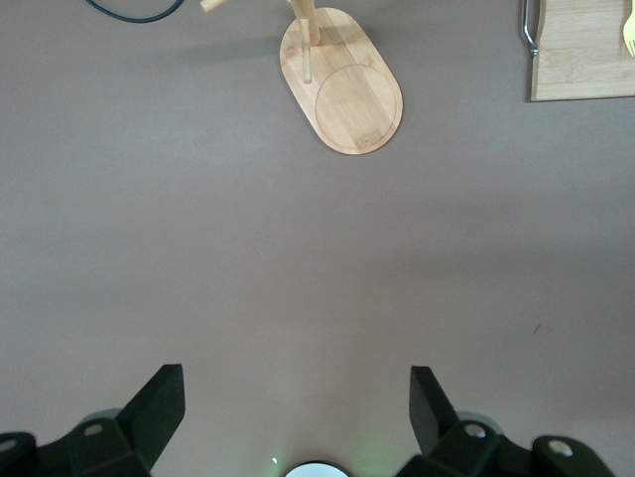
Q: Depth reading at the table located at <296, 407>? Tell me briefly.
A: It's about 68.2 centimetres away.
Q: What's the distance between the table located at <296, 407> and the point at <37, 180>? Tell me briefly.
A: I'd say 58.1 centimetres.
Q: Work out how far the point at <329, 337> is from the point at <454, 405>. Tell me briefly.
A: My estimate is 25.1 centimetres.
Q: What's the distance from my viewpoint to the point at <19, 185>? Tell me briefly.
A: Close to 62.9 centimetres.
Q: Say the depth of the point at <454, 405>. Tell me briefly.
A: I'd estimate 66.5 centimetres.
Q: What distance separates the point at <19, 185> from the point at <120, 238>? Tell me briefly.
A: 18.5 centimetres
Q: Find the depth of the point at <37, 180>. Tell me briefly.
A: Maybe 62.6 centimetres.
